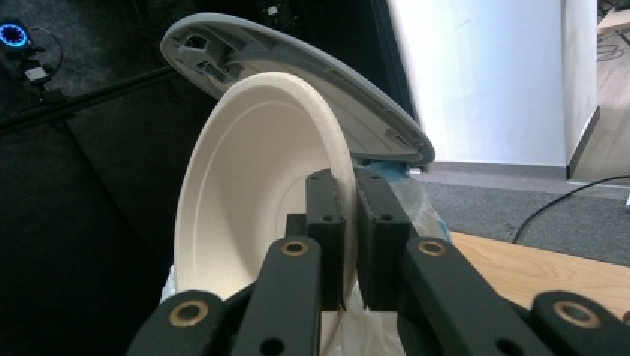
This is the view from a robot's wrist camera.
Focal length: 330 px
From the camera's viewpoint, is the lid located at [298, 65] closer in than the plate located at [246, 184]? Write 1 for yes and 0 for no. Answer: 1
Which object lies further away from the lens, pixel [467, 166] or pixel [285, 305]? Answer: Pixel [467, 166].
Compute the depth difference, pixel [623, 180] minus pixel [127, 18]. [mm] A rough figure will do. Say it as you would aloud. Answer: Two hundred ninety-two millimetres.
Answer this for the image: pixel [609, 157] closer to the camera than pixel [104, 144]? Write 1 for yes and 0 for no. Answer: 0
Find the distance between pixel [157, 42] and the camera. [mm] A rough figure will do. Say it as you would aloud. Answer: One thousand two hundred thirteen millimetres.
Estimate, in the real 3D scene, the distance from the lid located at [298, 65] to pixel [285, 305]. [mm] A rough figure will do. Say it as you would aloud. Answer: One hundred forty-seven millimetres.
